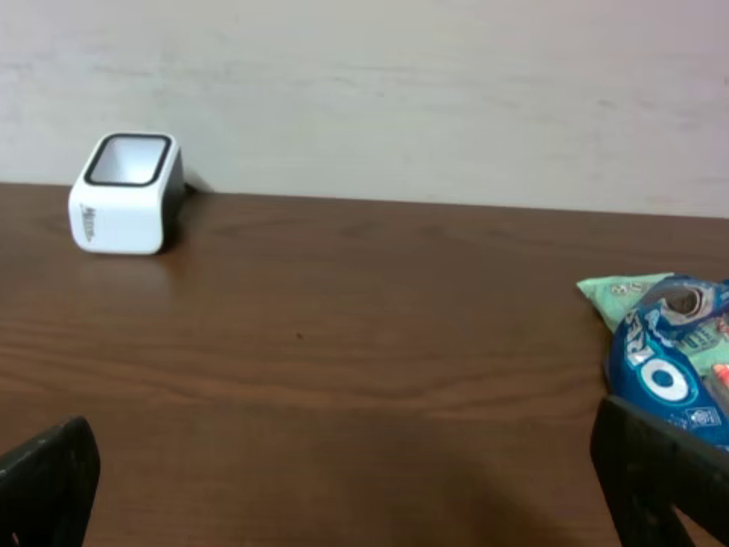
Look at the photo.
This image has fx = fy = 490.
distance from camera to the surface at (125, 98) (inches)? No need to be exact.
It's about 21 in away.
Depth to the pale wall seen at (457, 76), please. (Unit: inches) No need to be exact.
Depth: 22 in.
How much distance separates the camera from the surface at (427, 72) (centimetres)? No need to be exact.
Close to 54 cm.
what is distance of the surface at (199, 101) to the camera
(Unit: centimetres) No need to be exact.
55 cm, roughly.
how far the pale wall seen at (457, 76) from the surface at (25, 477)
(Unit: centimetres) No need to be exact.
Somewhere around 56 cm.
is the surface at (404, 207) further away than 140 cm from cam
no
